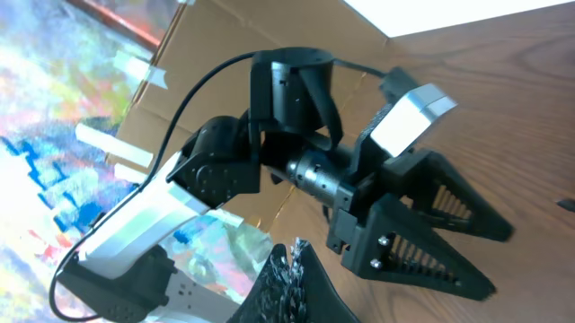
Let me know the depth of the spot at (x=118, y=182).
about 98.6 centimetres
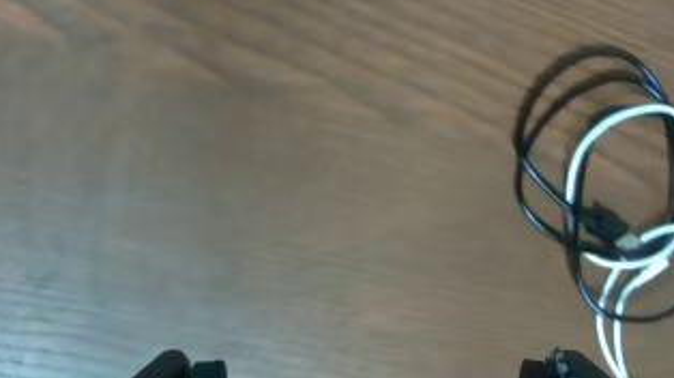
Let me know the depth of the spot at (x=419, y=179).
about 38.4 centimetres
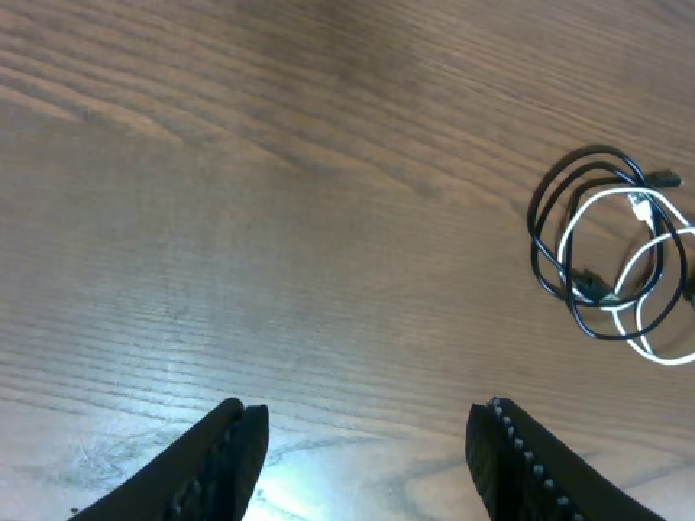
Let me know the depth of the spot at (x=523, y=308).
about 36.7 centimetres
